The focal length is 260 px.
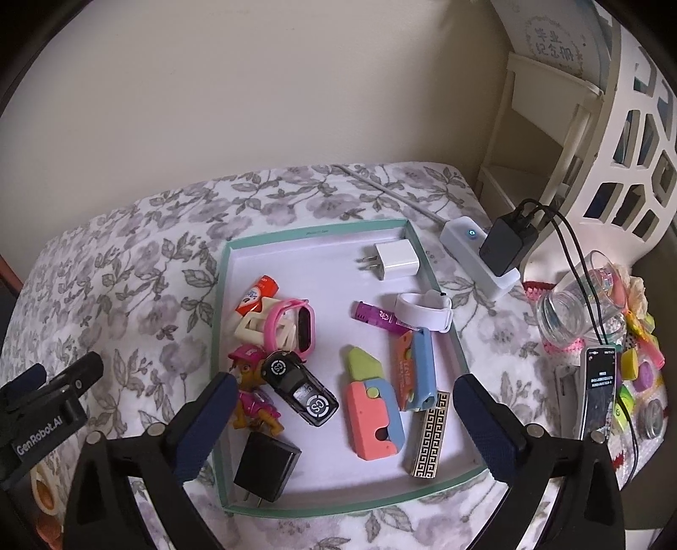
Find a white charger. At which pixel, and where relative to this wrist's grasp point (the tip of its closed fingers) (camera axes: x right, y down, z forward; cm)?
(397, 259), offset (5.9, -7.8, 14.8)

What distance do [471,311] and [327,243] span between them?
0.194 m

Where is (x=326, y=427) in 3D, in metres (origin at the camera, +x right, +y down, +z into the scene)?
(-0.015, 0.115, 0.212)

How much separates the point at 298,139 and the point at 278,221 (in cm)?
19.3

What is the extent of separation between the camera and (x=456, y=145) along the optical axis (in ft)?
1.419

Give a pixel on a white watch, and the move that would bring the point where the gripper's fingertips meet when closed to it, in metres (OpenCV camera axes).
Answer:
[425, 311], offset (0.072, -0.025, 0.094)

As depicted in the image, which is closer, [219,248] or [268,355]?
[268,355]

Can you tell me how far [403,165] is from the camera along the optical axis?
0.437 metres

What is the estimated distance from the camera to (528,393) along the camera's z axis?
0.715 ft

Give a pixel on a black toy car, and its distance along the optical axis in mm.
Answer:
(300, 387), 192 mm

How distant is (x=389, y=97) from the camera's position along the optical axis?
35.6 cm

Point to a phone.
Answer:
[597,389]

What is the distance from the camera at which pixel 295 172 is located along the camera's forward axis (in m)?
0.424

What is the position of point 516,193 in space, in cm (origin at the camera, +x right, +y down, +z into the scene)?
(33.9, -20.3, 39.6)

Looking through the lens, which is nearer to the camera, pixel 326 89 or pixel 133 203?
pixel 326 89

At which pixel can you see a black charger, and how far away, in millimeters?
[265,468], 168 millimeters

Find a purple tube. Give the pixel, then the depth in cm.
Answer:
(375, 315), 25.9 cm

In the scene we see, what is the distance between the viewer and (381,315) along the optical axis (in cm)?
25.8

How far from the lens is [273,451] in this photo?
6.88 inches

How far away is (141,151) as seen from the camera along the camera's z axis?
0.360 m

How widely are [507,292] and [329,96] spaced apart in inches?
16.52

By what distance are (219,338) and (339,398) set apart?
132mm

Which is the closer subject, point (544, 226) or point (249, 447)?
point (249, 447)
